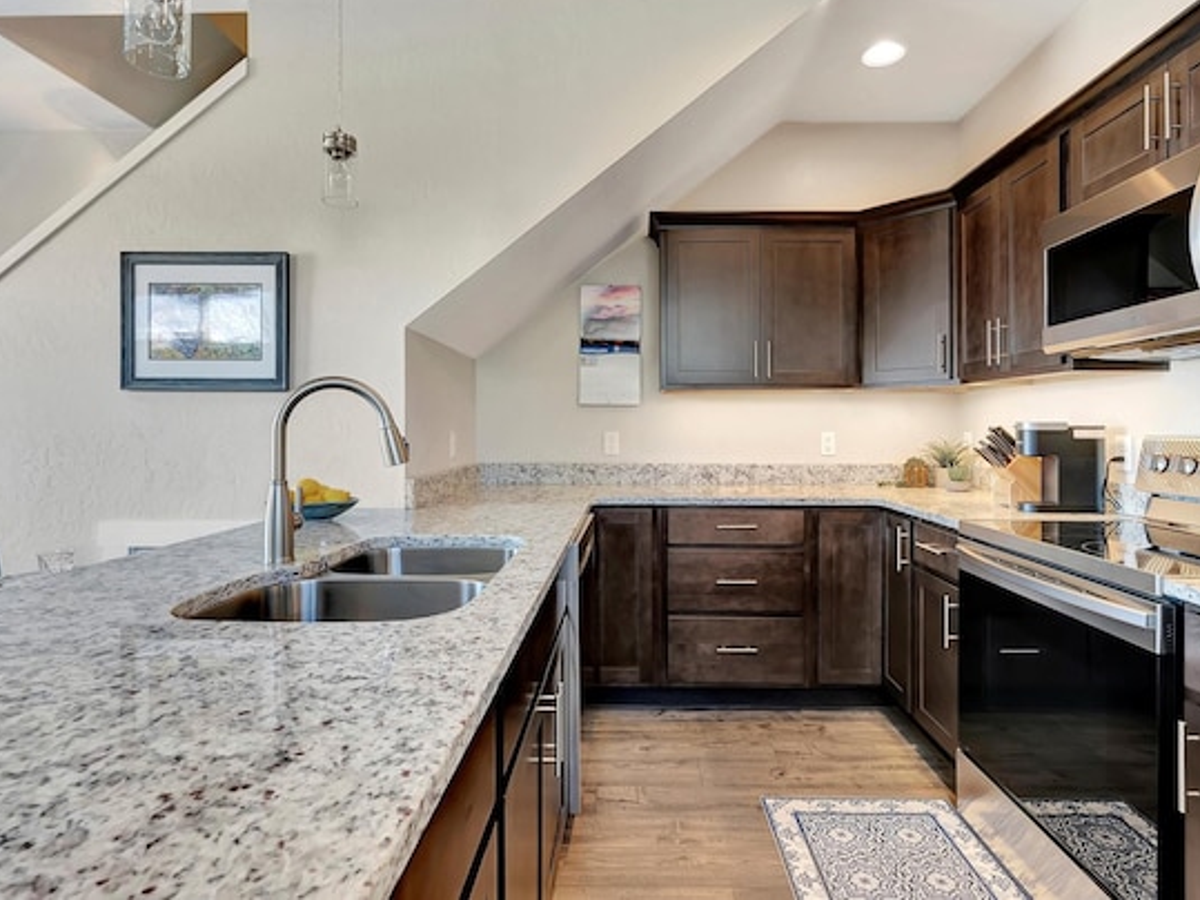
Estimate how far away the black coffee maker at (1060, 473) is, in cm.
225.2
